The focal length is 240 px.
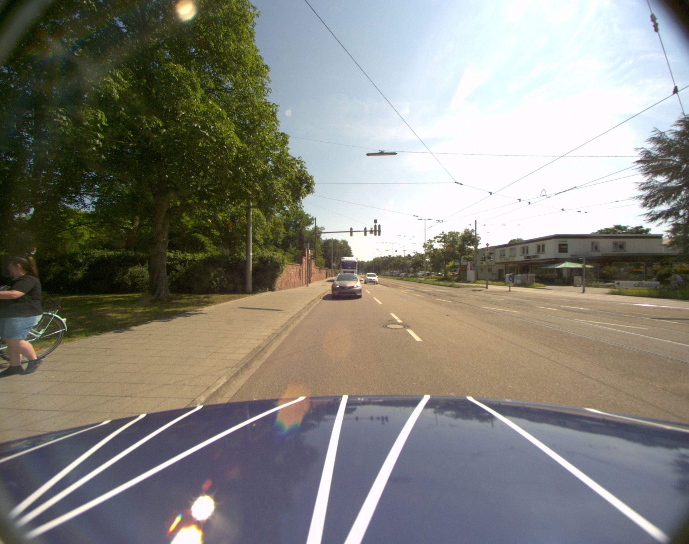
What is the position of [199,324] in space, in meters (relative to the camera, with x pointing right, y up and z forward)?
(-4.17, -1.41, 6.88)

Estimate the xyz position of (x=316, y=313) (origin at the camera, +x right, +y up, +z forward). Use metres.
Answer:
(-1.19, -1.56, 9.91)

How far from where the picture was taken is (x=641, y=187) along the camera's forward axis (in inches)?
1097

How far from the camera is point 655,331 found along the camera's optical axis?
7.01 m

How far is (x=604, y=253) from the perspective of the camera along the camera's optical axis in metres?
29.4

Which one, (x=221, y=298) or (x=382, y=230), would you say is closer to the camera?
(x=221, y=298)

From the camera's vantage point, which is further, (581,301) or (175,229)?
(175,229)

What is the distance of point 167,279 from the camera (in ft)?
45.6

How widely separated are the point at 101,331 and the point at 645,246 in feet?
179

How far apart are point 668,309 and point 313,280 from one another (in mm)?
26891

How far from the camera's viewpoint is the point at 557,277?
3568cm

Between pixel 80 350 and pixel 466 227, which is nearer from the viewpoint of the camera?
pixel 80 350

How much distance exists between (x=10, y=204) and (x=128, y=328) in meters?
9.76

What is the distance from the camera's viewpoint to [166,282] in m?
13.4

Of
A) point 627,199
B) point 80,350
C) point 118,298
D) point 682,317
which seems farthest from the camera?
point 627,199

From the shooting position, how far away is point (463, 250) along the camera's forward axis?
4812 centimetres

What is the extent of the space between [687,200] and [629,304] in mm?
18115

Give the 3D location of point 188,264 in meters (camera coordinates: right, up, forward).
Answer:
(-9.35, 0.61, 14.40)

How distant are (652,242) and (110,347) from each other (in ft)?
181

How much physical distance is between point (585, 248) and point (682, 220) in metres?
8.58

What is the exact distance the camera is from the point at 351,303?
12.7 meters

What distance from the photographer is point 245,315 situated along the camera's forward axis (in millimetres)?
8289

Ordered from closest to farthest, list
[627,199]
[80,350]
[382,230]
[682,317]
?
1. [80,350]
2. [682,317]
3. [382,230]
4. [627,199]
